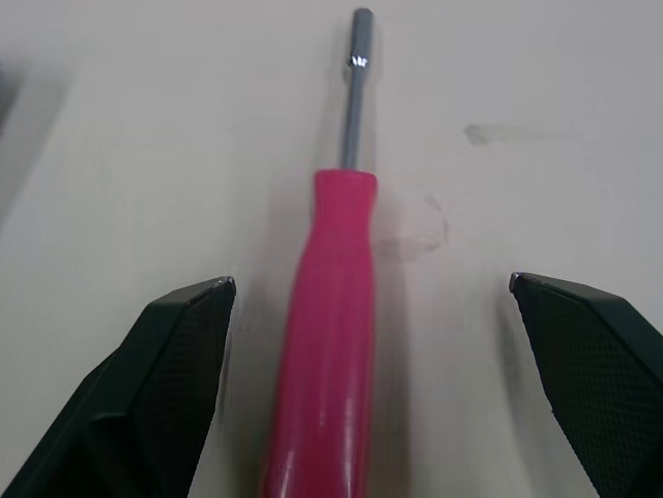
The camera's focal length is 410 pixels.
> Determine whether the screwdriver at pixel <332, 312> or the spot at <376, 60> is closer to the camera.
screwdriver at pixel <332, 312>
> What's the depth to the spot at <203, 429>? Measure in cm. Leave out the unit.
7.7
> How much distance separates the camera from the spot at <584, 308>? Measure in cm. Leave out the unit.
7.0
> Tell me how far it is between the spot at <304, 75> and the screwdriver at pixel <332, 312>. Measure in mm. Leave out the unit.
93
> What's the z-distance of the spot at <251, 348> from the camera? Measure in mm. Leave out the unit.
106
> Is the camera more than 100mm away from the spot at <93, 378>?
No.
